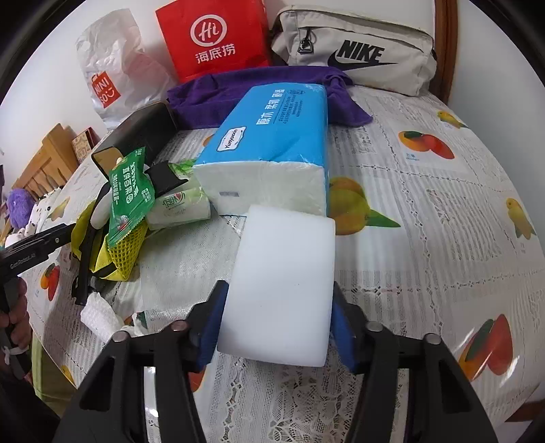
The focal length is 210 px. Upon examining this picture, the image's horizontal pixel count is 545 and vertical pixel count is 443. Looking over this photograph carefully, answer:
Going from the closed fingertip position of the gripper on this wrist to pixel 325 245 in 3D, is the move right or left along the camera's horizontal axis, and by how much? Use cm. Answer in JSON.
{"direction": "right", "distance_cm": 2.5}

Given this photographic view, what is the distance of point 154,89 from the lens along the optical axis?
353mm

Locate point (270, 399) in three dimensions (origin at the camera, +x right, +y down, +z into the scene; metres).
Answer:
(-0.003, 0.095, 0.090)

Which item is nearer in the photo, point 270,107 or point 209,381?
point 209,381

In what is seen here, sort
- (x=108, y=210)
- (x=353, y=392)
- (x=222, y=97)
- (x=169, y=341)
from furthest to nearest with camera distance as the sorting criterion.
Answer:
(x=222, y=97) > (x=108, y=210) > (x=353, y=392) > (x=169, y=341)

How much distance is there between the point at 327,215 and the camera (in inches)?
5.94

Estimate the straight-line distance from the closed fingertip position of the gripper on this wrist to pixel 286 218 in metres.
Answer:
0.045

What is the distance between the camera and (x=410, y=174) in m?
0.173

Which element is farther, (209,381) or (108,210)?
(108,210)

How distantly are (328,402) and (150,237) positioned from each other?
0.615 ft

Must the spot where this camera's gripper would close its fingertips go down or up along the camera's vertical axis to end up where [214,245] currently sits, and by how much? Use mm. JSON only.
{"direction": "up", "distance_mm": 26}

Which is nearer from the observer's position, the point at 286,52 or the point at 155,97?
the point at 286,52

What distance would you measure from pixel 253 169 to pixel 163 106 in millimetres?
239

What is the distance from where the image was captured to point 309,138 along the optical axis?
0.405 feet

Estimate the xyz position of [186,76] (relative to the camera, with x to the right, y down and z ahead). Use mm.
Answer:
(-225, -383, 376)

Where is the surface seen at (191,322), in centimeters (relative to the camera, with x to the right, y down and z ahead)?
(-3.5, 3.7, 7.4)

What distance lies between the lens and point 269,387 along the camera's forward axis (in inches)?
3.75

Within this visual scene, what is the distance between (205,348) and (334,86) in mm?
298

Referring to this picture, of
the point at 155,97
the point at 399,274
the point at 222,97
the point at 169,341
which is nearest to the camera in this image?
the point at 169,341

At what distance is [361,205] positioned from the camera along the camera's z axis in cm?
15.8

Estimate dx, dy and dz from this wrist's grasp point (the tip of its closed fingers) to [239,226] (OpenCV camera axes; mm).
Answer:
(-30, -41, 31)

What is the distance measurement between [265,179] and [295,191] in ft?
0.069

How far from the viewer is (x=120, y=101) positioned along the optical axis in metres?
0.325

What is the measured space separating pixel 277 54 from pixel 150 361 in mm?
531

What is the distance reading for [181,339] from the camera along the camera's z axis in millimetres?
64

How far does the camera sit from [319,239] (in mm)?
113

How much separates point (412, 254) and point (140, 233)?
21.7 cm
